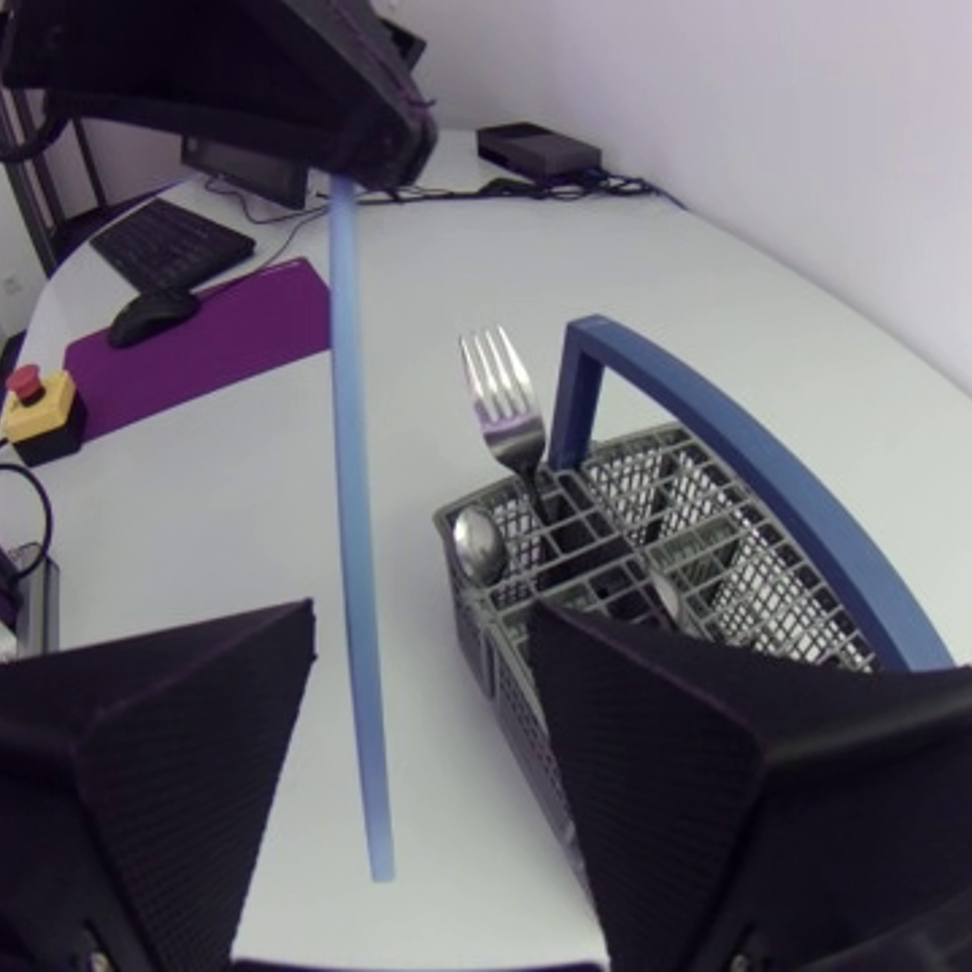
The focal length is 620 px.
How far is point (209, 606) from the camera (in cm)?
40.4
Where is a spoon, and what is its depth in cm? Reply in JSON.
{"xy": [481, 552], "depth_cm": 25.2}
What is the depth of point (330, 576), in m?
0.414
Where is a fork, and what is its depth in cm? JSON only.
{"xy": [503, 403], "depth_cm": 26.6}
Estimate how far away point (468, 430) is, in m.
0.508
